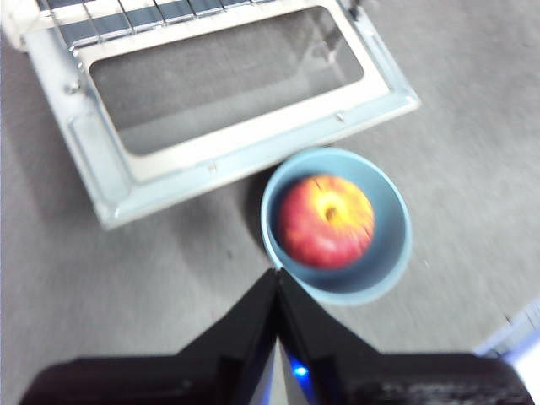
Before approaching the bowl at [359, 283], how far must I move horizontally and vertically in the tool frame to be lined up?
You'd move 6.1cm right and 8.7cm down.
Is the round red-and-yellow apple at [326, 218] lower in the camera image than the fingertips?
No.
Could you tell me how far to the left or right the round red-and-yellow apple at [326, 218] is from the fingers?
Roughly 3.5cm right.
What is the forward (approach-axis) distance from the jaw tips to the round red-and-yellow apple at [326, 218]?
Approximately 14.7cm.
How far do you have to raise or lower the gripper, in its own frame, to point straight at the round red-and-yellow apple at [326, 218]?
Shift 3.5cm down.
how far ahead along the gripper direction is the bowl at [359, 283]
That'd be 14.5cm.
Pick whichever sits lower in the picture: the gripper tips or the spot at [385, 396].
The spot at [385, 396] is lower in the picture.
